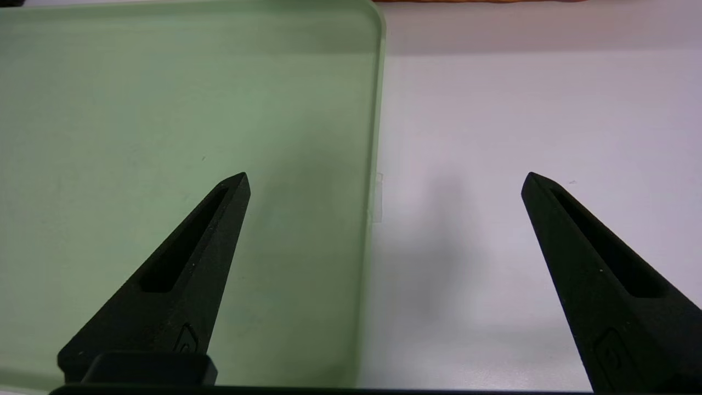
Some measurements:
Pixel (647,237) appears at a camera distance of 18.7 centimeters.
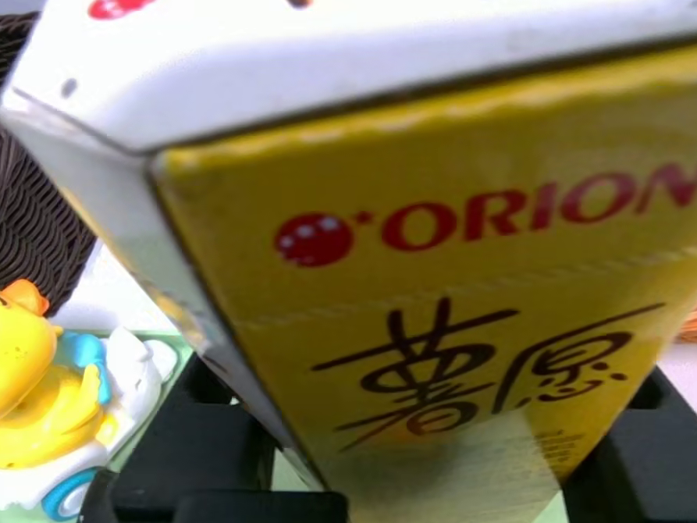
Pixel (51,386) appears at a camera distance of 20.7 centimeters.
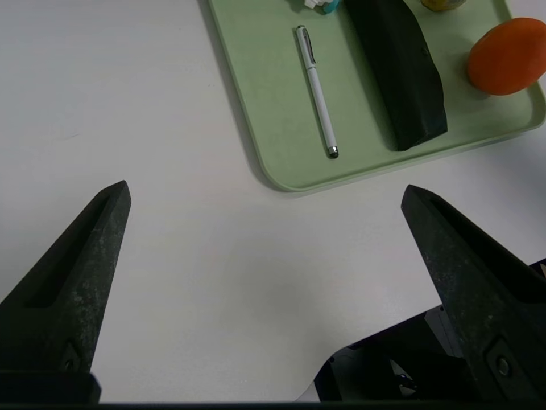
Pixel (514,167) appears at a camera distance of 44.7 centimeters.
